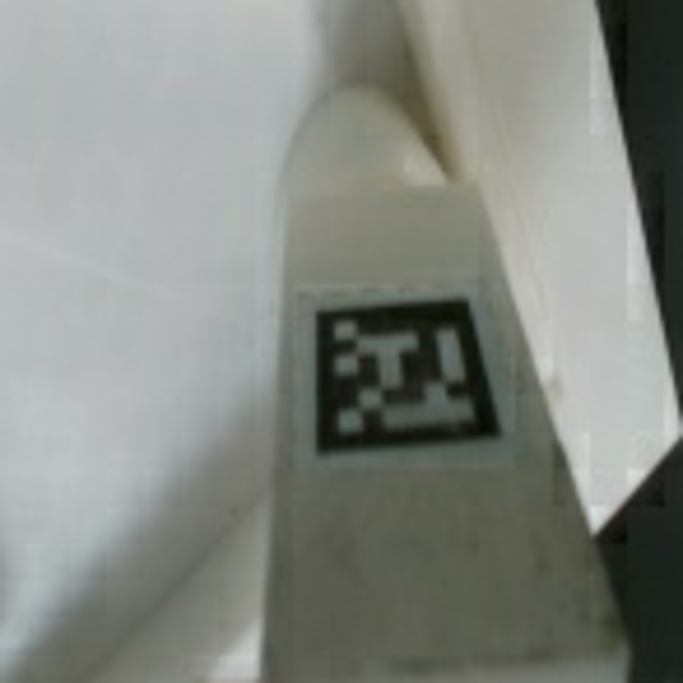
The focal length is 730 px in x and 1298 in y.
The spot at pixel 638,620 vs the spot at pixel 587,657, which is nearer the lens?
The spot at pixel 587,657.

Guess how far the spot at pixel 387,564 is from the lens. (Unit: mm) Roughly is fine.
About 70 millimeters.

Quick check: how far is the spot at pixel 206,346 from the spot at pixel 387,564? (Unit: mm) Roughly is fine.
About 92 millimeters.

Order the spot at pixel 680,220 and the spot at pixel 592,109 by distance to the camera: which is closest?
The spot at pixel 592,109.

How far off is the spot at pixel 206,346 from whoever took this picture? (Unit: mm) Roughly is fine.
About 156 millimeters.

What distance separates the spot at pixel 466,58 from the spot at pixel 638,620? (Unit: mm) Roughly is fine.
About 110 millimeters.

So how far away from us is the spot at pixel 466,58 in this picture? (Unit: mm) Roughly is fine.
About 125 millimeters.

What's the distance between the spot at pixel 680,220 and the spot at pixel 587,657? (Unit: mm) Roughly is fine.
About 124 millimeters.

